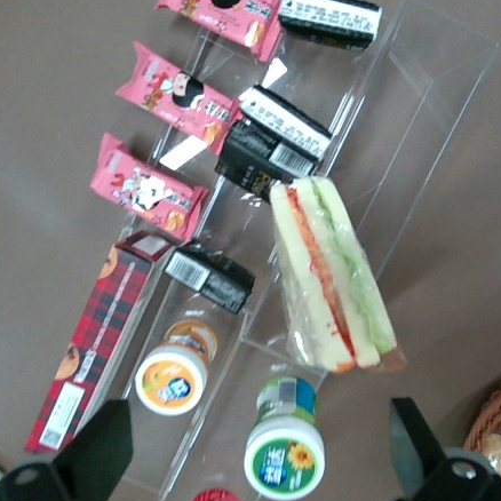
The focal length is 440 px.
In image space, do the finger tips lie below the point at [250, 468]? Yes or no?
No.
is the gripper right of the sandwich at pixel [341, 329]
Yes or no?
No.
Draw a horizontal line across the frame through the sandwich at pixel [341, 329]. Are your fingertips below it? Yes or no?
Yes.
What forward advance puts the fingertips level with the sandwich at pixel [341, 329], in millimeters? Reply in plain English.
Around 105 mm forward.
